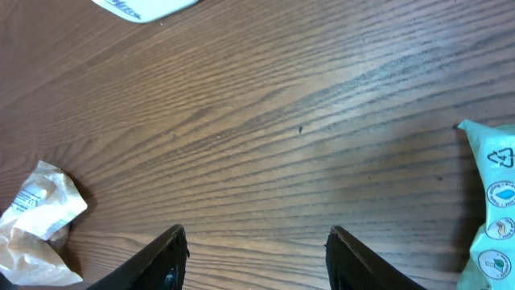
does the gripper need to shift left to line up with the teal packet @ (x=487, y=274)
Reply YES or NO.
NO.
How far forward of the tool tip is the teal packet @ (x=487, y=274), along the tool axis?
Around 1.7 centimeters.
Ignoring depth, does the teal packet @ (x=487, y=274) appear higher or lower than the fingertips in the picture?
Lower.
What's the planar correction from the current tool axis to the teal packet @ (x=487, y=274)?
11.2 centimeters to the right / 3.8 centimeters down.
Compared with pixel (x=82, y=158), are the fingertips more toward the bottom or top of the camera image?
Bottom.
